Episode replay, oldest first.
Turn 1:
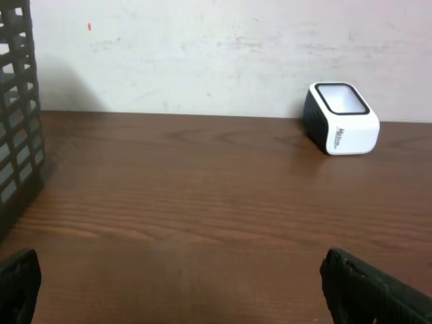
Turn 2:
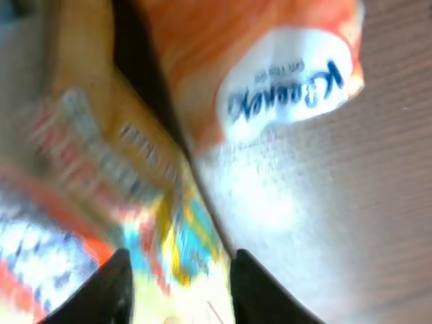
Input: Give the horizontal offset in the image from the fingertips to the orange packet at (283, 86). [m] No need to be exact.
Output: right 0.03 metres
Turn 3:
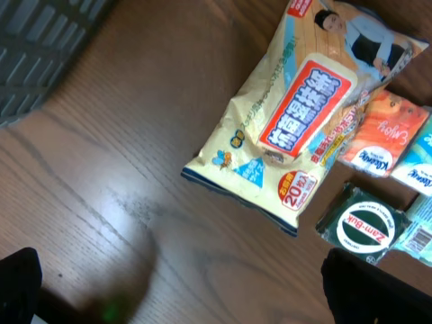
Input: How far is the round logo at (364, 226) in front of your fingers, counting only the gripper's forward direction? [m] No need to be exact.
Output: 0.16 metres
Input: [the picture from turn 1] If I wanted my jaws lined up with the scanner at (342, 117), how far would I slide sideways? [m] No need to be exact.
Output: right 0.25 metres
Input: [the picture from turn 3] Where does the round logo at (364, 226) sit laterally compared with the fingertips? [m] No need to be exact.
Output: right 0.19 metres
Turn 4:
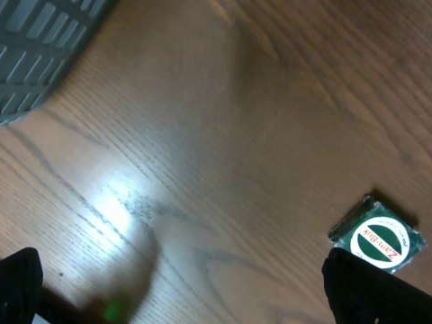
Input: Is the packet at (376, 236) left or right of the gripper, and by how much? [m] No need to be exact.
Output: right 0.20 metres
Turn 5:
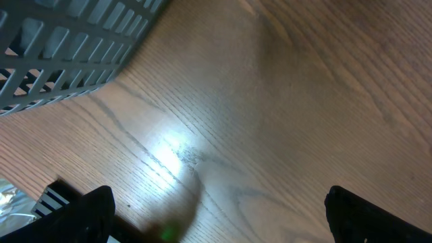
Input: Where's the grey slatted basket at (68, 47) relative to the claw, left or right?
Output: left
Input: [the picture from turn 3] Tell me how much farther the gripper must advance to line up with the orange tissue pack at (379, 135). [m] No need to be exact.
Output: 0.18 metres
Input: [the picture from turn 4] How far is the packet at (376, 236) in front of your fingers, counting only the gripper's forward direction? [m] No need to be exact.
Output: 0.16 metres
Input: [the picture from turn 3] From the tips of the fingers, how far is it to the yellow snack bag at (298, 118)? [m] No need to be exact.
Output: 0.22 metres
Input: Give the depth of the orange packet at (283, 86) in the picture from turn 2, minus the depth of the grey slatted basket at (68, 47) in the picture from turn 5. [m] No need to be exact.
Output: -0.10 metres
